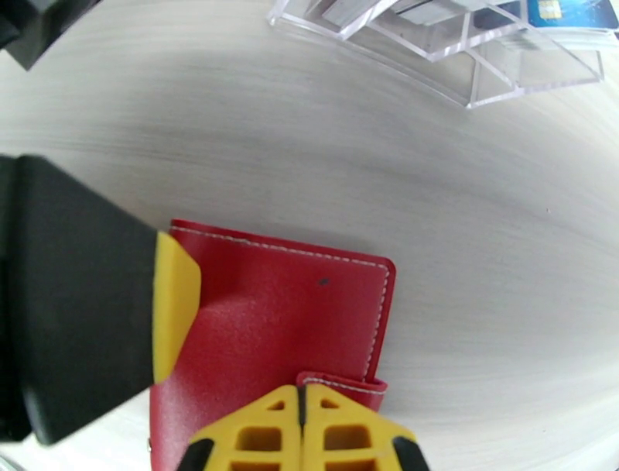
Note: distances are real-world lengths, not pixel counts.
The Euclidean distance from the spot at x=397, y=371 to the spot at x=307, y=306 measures 1.9 inches.
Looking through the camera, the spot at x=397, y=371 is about 4.5 inches away.
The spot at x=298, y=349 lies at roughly 3.9 inches from the camera.
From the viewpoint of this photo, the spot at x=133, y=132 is 4.3 inches away.
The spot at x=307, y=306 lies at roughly 3.9 inches from the camera.
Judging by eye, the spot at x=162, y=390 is 3.8 inches from the camera.
